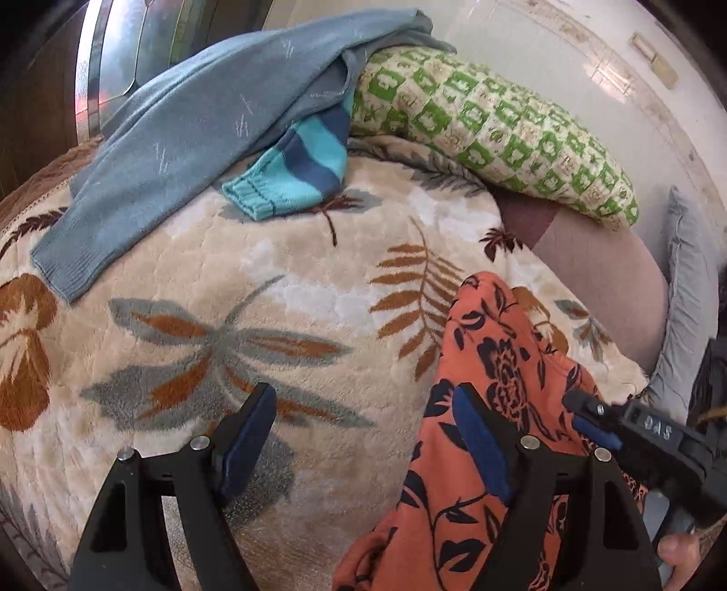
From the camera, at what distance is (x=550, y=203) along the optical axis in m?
0.363

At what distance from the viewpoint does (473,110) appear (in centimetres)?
26.9

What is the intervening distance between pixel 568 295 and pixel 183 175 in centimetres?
52.7

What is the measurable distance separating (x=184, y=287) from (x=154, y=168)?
0.470ft

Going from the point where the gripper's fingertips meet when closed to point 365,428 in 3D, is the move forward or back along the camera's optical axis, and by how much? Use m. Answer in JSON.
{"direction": "forward", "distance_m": 0.024}

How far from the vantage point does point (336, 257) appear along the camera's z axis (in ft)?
0.706

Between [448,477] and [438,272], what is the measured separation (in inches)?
7.46

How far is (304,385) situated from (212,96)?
0.301 meters

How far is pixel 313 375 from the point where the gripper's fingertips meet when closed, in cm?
4.0

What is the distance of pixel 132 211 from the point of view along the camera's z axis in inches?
6.24

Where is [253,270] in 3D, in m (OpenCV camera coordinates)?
(-0.075, -0.029, 0.181)

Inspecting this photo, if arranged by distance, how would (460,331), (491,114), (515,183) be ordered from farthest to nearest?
(515,183)
(491,114)
(460,331)

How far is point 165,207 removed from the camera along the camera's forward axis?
0.580ft

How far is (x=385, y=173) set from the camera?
0.308m

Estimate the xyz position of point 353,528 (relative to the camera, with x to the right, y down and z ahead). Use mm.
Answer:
(-5, 116, 117)

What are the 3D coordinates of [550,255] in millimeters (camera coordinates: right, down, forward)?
(331, -101, 402)

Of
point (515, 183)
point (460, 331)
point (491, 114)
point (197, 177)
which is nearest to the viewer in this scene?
point (460, 331)

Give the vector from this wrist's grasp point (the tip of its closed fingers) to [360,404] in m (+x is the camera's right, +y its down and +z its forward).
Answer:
(-0.001, 0.020, 0.031)

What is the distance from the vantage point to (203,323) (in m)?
0.147

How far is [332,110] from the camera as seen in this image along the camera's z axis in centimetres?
25.4

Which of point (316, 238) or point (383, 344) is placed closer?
point (383, 344)

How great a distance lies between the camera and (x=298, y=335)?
17.0 cm

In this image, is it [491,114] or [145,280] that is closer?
[145,280]

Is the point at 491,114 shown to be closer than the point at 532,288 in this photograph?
Yes

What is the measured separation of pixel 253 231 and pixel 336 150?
0.485 ft

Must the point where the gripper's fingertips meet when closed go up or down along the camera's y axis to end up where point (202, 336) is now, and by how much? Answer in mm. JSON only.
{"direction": "up", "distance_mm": 21}

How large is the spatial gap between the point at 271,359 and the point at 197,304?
0.194 feet
